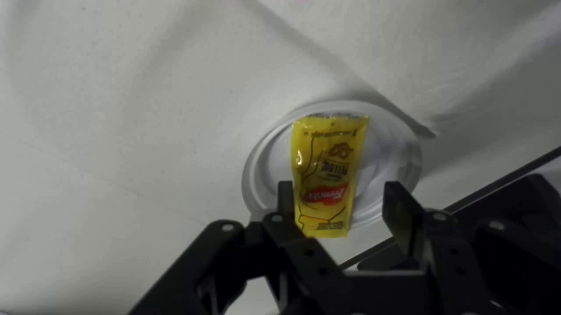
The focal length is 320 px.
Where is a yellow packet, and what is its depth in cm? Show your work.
Position in the image: (328, 168)
Endpoints: (292, 172), (356, 178)
Span in pixels = sqrt((356 - 292)^2 + (178 - 172)^2) = 64 px
Real span: about 3.5 cm
Distance = focal length * real span / span in pixels = 320 * 3.5 / 64 = 17.5 cm
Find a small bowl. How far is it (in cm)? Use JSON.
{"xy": [396, 153], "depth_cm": 17.9}
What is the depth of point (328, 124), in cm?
15.7
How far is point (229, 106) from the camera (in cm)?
14.9
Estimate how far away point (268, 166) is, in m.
0.176
